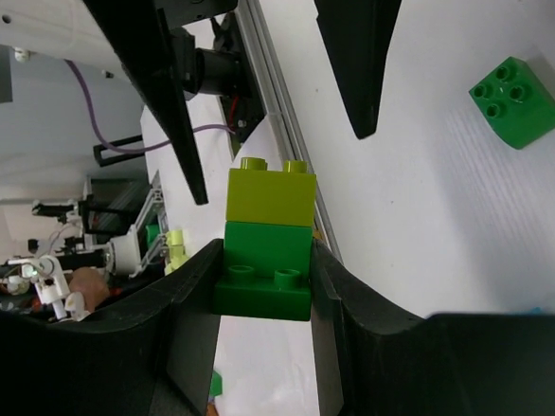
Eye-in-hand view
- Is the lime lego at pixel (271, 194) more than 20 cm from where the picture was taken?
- Nope
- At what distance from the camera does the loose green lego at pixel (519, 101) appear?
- Measured from the camera, the loose green lego at pixel (519, 101) is 21.8 cm away.
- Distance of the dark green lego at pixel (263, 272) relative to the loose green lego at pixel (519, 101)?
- The vector from the loose green lego at pixel (519, 101) to the dark green lego at pixel (263, 272) has a length of 19.4 cm.
